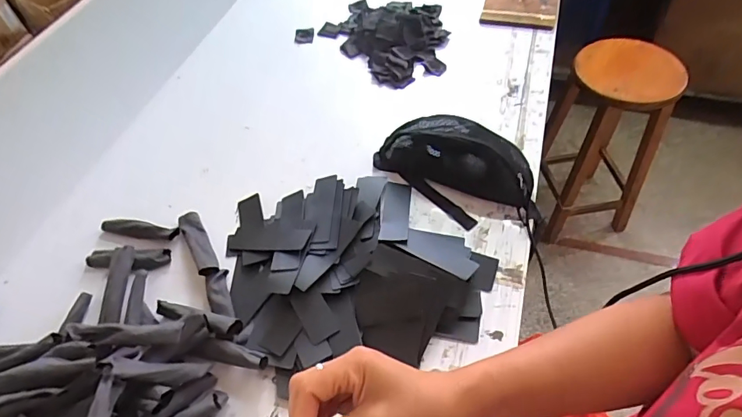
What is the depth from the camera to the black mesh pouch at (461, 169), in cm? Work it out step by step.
Opposite edges: (393, 131), (540, 233)
Actual size across the view ≈ 32.4 cm
Apparent size = √((540 - 393)² + (233 - 131)²) = 179 px
Focal length ≈ 470 px
Distance = focal length × actual size / apparent size = 470 × 32.4 / 179 = 85.1 cm
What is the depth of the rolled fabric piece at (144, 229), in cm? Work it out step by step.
Opposite edges: (101, 222), (176, 236)
Actual size across the view ≈ 13.6 cm
Apparent size = √((176 - 101)² + (236 - 222)²) = 76 px
Distance = focal length × actual size / apparent size = 470 × 13.6 / 76 = 84.1 cm
